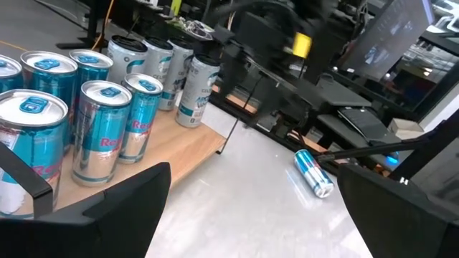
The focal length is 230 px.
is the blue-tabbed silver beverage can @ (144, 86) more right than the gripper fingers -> No
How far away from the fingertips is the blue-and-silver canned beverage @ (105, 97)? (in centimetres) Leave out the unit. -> 21.5
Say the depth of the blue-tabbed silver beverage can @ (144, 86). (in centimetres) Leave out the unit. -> 31.0
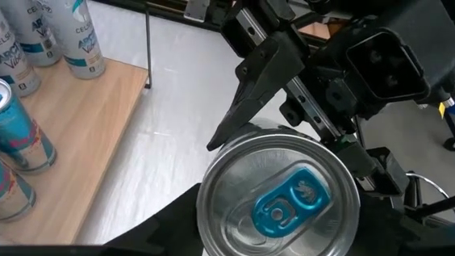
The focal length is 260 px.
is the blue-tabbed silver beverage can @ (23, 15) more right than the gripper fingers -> No
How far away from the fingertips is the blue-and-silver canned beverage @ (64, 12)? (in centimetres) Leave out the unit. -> 38.1
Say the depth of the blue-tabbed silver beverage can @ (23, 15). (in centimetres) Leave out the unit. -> 35.9
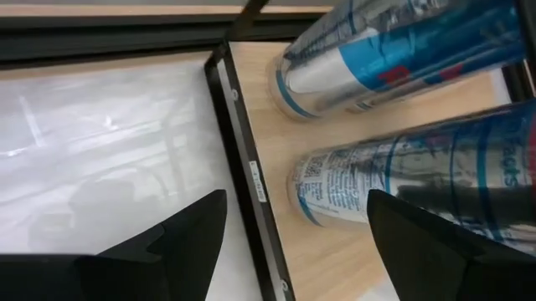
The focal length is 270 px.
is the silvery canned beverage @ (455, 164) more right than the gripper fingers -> Yes
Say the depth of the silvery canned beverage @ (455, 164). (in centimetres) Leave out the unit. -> 9.0
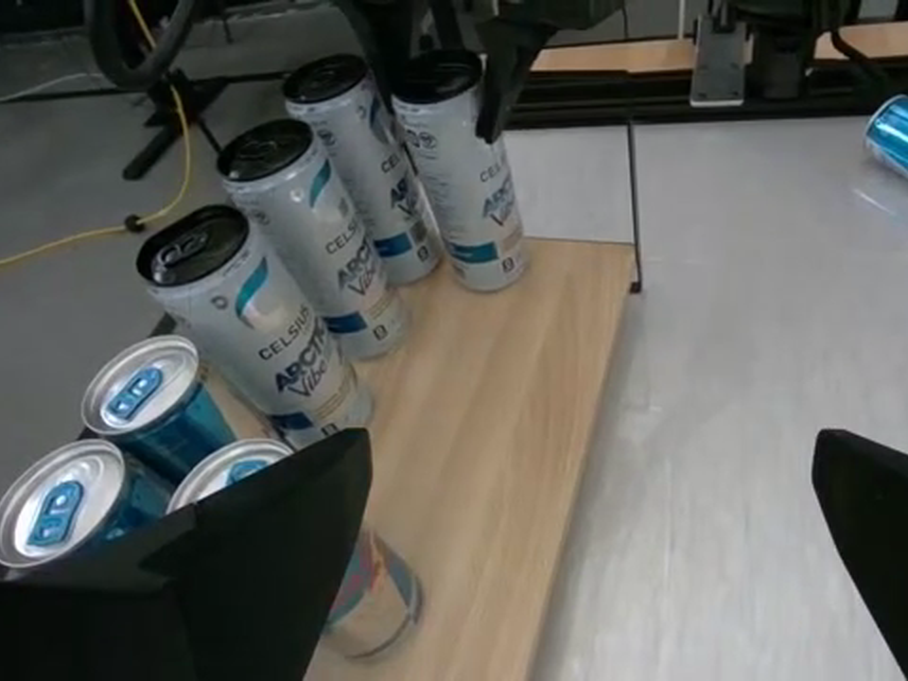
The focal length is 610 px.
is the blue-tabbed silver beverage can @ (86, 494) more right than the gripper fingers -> No
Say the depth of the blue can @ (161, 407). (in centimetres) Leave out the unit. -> 24.8
